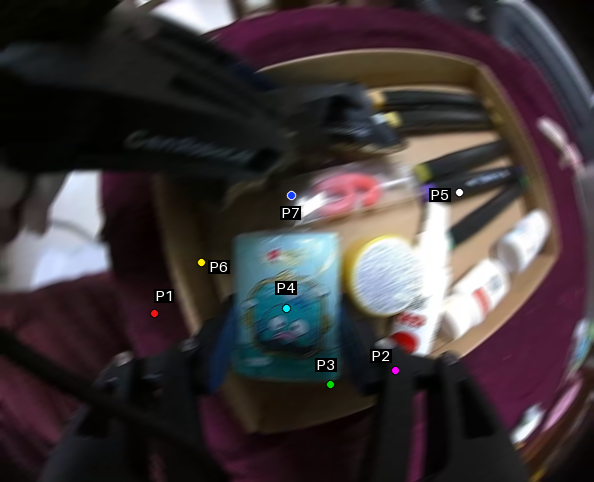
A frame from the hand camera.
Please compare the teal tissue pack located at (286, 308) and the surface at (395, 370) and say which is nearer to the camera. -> The surface at (395, 370).
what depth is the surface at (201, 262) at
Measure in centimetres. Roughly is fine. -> About 13 centimeters.
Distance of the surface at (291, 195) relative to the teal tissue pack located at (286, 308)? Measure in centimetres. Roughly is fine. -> About 6 centimeters.
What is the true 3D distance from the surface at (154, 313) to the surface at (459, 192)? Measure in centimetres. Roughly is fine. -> About 22 centimeters.
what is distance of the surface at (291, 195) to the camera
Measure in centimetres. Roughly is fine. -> About 13 centimeters.
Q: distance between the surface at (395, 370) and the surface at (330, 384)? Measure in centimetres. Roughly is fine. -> About 8 centimeters.
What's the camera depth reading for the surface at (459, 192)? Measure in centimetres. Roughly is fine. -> About 12 centimeters.
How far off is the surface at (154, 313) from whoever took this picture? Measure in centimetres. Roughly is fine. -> About 13 centimeters.
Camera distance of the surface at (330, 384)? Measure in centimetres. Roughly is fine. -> About 13 centimeters.
